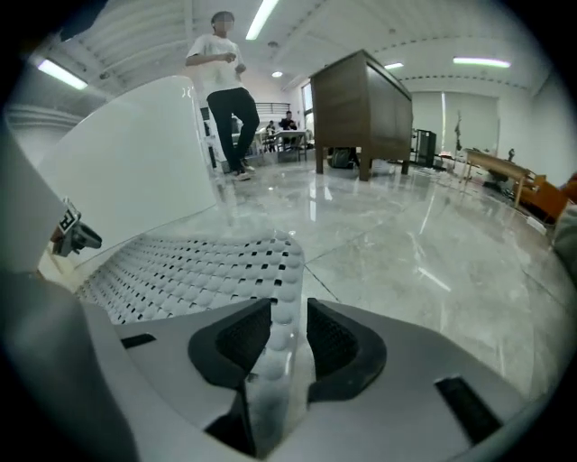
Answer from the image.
the surface at column 385, row 184 further than 30 cm from cam
(Y/N)
Y.

The surface at column 368, row 276 and the surface at column 385, row 184: distance in cm? Leave out the unit.
66.0

Where along the depth axis is the surface at column 368, row 276, counting from the camera in cm? Leave out the unit.
17.0

